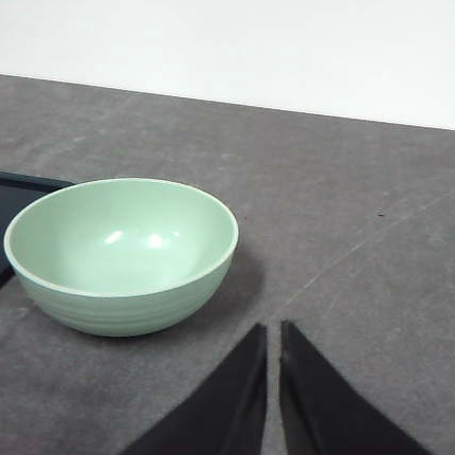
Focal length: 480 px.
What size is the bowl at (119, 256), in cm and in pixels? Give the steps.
Real size ≈ 12.1 cm
Edges: (6, 257), (231, 257)
Size in pixels = 231 − 6 = 225 px
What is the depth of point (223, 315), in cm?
32.2
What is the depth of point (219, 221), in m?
0.332
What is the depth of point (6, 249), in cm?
26.5
